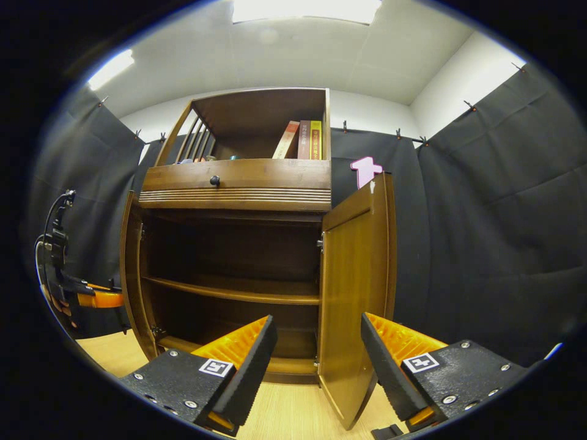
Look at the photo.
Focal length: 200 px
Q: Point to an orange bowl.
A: not in the image
Q: Can you see a cabinet? Reply YES or NO.
A: YES
